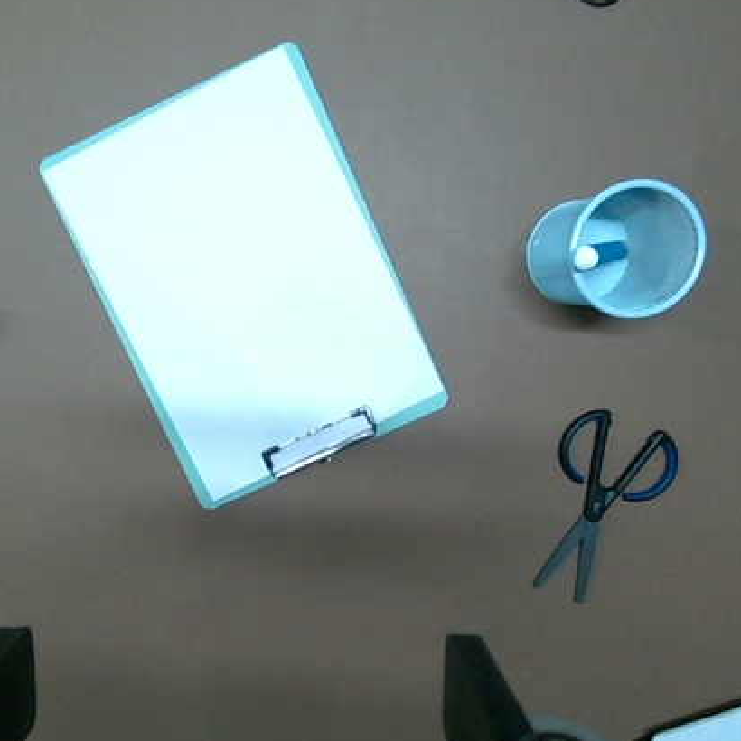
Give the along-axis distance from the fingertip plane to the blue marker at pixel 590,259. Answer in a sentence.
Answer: Along the tool axis, the blue marker at pixel 590,259 sits beyond the tool tip by 28.8 cm.
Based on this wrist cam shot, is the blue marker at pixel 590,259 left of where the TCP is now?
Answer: No
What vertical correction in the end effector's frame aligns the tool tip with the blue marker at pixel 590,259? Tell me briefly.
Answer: Shift 11.3 cm up.
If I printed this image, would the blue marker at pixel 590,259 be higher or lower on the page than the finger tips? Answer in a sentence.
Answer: The blue marker at pixel 590,259 is higher in the image.
